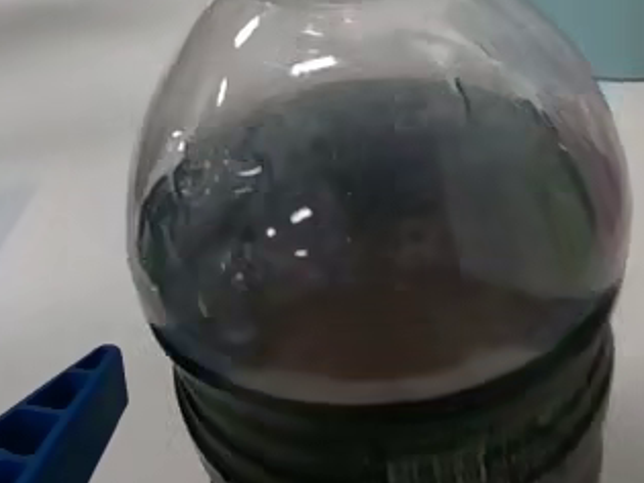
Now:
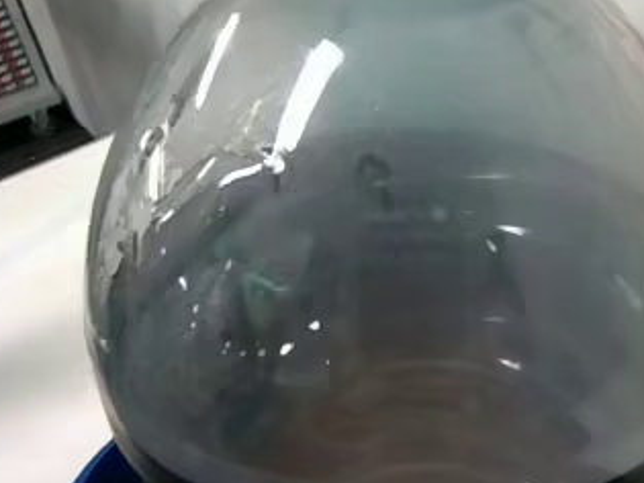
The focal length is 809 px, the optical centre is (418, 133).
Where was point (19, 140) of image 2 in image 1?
out of view
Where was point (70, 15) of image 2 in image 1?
out of view
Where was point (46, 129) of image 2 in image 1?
out of view
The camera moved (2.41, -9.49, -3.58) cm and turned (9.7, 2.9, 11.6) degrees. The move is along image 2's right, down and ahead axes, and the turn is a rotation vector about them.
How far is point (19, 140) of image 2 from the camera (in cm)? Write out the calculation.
Same point in image 1: out of view, so can't triangulate
Estimated depth ≈ 322.0 cm
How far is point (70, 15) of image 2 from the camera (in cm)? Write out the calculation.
Same point in image 1: out of view, so can't triangulate
Estimated depth ≈ 230.5 cm
